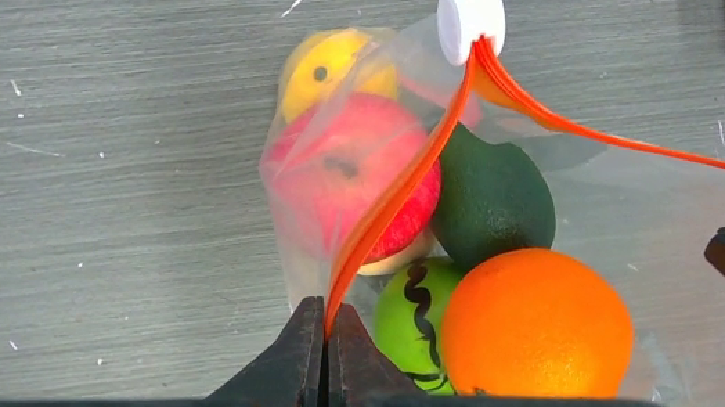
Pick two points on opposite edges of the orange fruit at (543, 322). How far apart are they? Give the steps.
Real span ≈ 7.4 cm
Endpoints: (442, 322), (631, 322)
Apparent span = 631 - 442 = 189 px
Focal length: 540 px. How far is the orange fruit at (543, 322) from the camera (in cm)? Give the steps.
Distance = focal length · real span / apparent span = 540 · 7.4 / 189 = 21.1 cm
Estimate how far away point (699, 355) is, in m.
0.393
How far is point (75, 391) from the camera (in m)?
0.359
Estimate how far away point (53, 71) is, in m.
0.342
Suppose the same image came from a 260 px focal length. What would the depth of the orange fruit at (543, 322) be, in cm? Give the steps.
Distance = focal length · real span / apparent span = 260 · 7.4 / 189 = 10.2 cm
